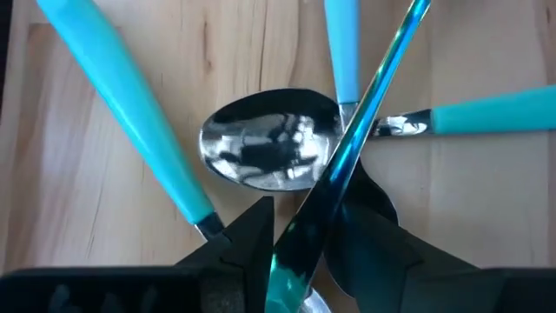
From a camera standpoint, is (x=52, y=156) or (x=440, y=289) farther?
(x=52, y=156)

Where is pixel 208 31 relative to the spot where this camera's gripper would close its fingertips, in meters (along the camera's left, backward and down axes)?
(0.039, -0.001, -0.069)

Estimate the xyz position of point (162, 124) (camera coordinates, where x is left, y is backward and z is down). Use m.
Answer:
(0.040, -0.097, -0.012)

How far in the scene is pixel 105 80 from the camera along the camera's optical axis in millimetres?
94

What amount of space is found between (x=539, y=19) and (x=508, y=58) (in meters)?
0.02

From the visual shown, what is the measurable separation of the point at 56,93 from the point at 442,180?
6.01 inches

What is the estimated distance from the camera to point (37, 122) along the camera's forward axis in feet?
0.37

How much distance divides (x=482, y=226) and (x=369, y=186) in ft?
0.15

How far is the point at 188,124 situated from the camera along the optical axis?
108 millimetres

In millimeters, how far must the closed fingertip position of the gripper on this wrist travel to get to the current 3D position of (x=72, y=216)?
93

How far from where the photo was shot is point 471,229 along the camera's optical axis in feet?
0.33

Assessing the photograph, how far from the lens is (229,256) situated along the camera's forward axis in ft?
0.20

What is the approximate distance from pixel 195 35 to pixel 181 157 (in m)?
0.05

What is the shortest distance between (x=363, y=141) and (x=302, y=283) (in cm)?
4.9

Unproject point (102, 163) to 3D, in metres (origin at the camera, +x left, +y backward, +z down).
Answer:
(0.070, -0.110, 0.001)

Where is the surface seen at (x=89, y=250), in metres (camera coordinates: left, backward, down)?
(0.075, -0.110, 0.036)

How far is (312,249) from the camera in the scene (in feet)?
0.29

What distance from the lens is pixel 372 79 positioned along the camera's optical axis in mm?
96

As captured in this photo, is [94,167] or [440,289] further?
[94,167]

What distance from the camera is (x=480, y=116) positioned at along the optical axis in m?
0.09

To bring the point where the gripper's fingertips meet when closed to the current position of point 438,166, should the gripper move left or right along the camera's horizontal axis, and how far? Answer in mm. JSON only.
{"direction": "right", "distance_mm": 48}

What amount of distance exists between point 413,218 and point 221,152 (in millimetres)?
73

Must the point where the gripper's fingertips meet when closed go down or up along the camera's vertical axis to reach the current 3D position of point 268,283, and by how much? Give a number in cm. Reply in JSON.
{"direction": "down", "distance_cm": 2.0}

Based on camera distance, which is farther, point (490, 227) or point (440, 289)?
point (490, 227)

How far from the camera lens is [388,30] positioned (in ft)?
0.35
